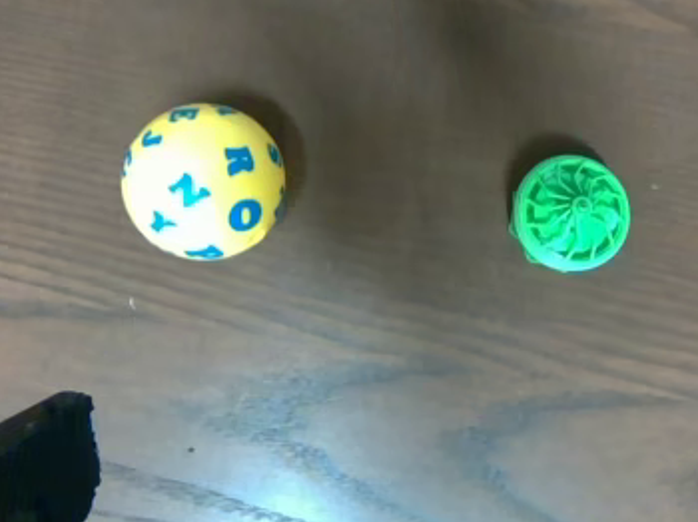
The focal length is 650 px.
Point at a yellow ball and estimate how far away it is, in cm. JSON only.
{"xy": [202, 172], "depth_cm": 24.4}
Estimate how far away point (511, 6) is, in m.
0.33
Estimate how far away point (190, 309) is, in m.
0.30
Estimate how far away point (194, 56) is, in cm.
31.8
